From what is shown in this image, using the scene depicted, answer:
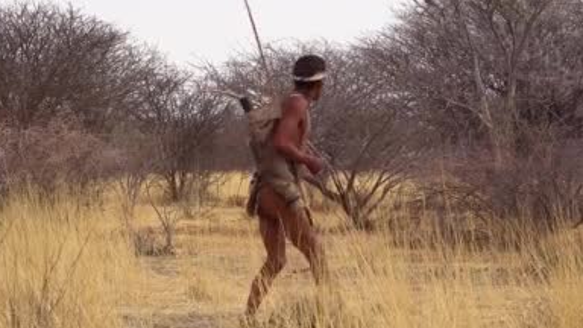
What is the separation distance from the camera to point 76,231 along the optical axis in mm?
6613

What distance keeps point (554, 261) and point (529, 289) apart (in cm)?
75

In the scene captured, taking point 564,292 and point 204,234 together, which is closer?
point 564,292

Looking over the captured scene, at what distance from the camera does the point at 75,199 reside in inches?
329

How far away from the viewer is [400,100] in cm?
1459

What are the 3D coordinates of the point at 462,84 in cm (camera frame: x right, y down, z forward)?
(237, -111, 1434)

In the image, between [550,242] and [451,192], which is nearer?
[550,242]

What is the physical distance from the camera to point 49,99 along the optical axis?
17.7m

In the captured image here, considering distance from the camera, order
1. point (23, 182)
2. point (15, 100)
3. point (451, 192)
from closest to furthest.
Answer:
point (23, 182)
point (451, 192)
point (15, 100)

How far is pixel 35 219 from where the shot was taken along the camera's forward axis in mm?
6747

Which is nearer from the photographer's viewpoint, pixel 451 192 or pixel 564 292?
pixel 564 292

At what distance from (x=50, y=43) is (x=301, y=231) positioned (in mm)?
14268

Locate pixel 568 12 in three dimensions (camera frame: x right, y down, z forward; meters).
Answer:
(3.71, -2.02, 13.96)

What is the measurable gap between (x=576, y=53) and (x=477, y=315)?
10.1 meters

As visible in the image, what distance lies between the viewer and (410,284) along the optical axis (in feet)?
18.4

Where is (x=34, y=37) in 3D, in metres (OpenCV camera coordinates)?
(-4.73, -2.34, 18.46)

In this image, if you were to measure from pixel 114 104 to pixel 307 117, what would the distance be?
14.6 metres

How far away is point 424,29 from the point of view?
599 inches

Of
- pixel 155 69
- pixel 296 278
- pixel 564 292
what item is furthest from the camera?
pixel 155 69

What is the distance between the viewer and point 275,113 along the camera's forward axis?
542cm

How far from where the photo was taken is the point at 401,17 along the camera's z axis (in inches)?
717

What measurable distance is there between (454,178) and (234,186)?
16.8m

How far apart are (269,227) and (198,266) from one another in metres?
3.12
